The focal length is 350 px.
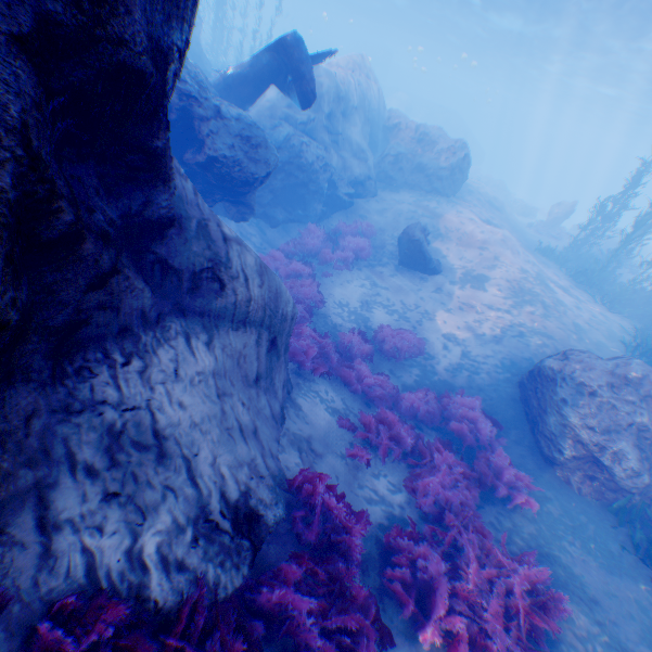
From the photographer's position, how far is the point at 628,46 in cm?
2351

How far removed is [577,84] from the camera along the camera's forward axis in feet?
120

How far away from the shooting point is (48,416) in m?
2.70

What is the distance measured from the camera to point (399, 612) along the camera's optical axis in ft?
14.3

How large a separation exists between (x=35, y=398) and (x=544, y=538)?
7.71m

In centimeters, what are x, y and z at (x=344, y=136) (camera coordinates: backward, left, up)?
(-1653, -91, 918)

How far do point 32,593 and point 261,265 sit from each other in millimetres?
3974

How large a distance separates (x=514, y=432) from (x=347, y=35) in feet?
283

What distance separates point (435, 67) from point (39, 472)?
8081 centimetres

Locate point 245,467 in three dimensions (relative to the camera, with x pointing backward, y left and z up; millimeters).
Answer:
(-4126, 937, -1648)

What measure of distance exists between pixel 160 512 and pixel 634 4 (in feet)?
102

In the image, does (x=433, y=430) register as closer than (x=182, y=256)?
No

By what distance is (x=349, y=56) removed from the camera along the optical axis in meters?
19.6

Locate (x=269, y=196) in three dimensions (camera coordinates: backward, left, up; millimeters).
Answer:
(-13559, 2201, 5091)

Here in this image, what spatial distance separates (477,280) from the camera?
1319cm

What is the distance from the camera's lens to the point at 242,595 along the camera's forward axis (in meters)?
3.41

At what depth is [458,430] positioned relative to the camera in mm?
8005

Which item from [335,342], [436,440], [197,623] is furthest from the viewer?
[335,342]

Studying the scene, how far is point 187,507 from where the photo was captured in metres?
3.23

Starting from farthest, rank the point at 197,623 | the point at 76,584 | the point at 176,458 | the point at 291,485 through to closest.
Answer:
the point at 291,485 > the point at 176,458 > the point at 197,623 > the point at 76,584

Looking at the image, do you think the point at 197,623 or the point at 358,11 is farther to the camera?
the point at 358,11

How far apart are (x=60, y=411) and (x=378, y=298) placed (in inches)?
407

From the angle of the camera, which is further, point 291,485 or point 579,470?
point 579,470
